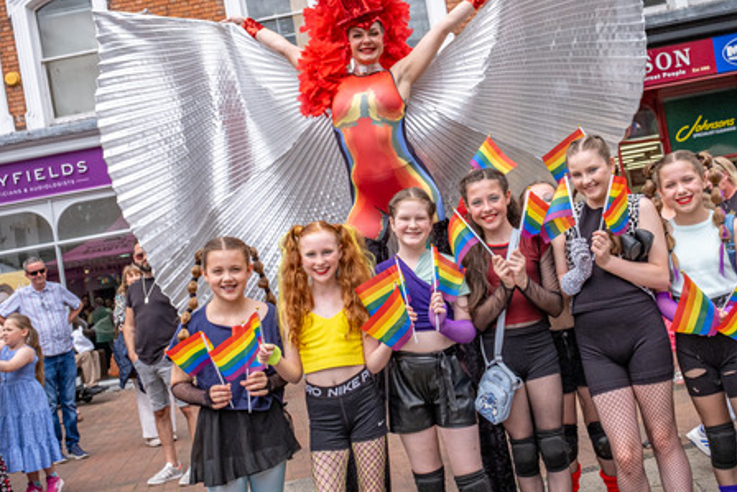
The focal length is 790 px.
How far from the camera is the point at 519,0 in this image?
3290 mm

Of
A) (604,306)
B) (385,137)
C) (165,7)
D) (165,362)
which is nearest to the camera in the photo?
(604,306)

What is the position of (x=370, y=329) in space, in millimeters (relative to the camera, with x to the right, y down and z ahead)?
(11, 289, 2737)

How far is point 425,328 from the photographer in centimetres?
280

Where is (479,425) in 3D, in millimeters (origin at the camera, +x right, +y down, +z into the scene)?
(446, 716, 3145)

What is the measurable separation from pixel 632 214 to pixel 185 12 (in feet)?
28.5

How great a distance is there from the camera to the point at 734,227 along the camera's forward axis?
9.07ft

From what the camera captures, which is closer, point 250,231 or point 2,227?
point 250,231

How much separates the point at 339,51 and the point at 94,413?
23.7ft

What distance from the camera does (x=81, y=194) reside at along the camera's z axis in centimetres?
1068

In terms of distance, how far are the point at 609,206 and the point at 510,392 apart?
731 mm

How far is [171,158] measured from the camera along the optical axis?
3.44 meters

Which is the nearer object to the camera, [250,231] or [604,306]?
[604,306]

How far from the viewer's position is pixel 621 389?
8.89ft

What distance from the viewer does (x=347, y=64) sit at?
10.8 feet

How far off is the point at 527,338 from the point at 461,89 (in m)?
1.20

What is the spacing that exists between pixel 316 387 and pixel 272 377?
6.6 inches

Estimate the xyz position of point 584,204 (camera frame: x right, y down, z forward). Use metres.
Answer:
(0.80, -0.15, 2.87)

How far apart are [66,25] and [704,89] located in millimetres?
8510

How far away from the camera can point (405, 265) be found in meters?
2.82

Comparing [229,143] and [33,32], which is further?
[33,32]

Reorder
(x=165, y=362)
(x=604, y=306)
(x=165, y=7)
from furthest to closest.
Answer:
(x=165, y=7)
(x=165, y=362)
(x=604, y=306)

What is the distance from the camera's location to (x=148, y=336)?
5.64 m
